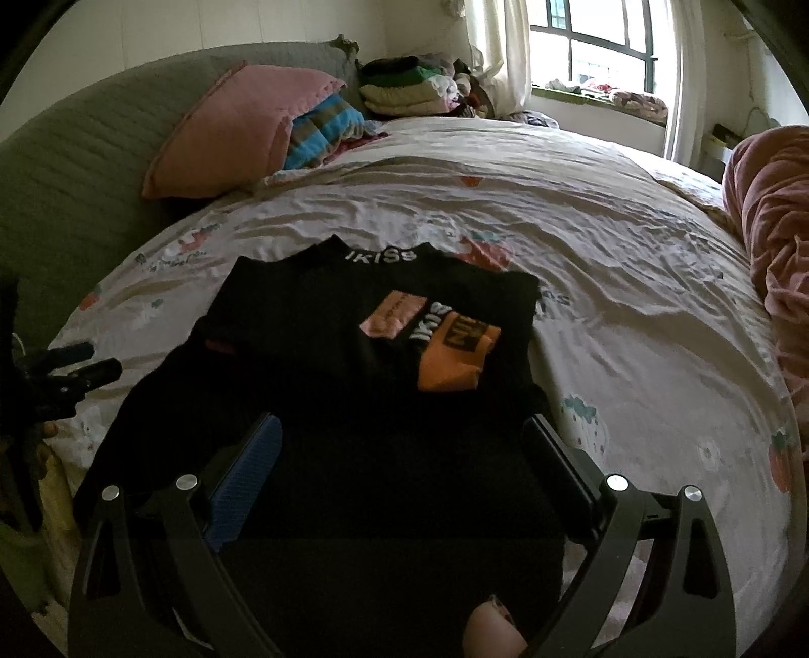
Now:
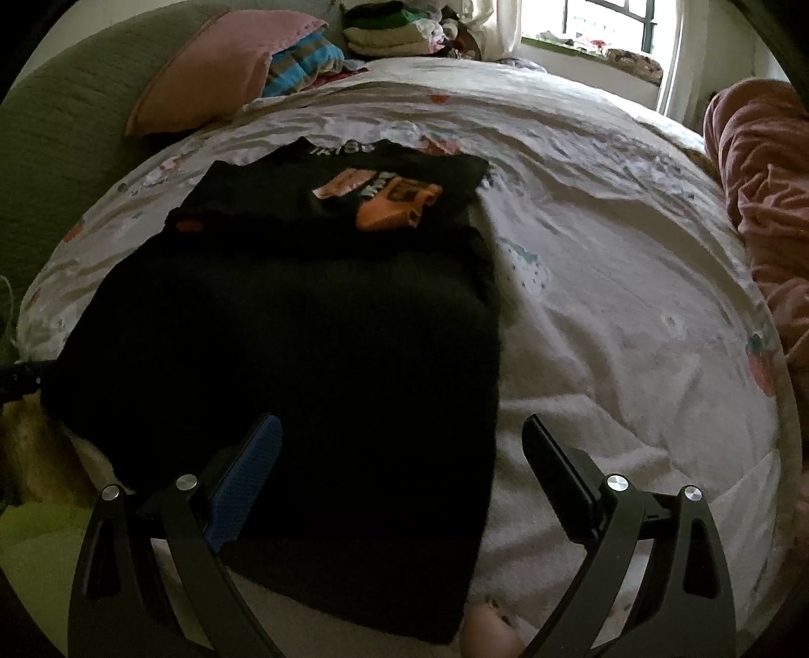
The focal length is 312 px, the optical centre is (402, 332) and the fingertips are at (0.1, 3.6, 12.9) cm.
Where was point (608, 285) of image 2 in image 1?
[655, 426]
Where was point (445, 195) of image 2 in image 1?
[503, 336]
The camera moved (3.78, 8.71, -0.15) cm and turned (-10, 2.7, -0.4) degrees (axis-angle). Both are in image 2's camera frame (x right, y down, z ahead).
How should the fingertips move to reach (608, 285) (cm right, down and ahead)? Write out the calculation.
Same point in image 1: (655, 426)
Lens distortion: too large to triangulate
Estimated depth: about 21.0 cm
Right of the camera: about 16.7 cm
Down from the camera: about -3.8 cm
From the fingertips = (right, down, depth) - fingertips = (16.7, -3.8, 21.0) - (0.1, 3.6, 12.9) = (16.6, -7.4, 8.1) cm
Is that point where the fingertips would close? no
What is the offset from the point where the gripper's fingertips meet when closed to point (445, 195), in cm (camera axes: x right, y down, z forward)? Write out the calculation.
Same point in image 1: (503, 336)
Lens distortion: too large to triangulate
Estimated depth: about 26.9 cm
Right of the camera: about 4.0 cm
Down from the camera: about -12.8 cm
From the fingertips = (right, down, depth) - fingertips = (4.0, -12.8, 26.9) - (0.1, 3.6, 12.9) = (3.9, -16.4, 14.0) cm
Is that point where the fingertips would close? no
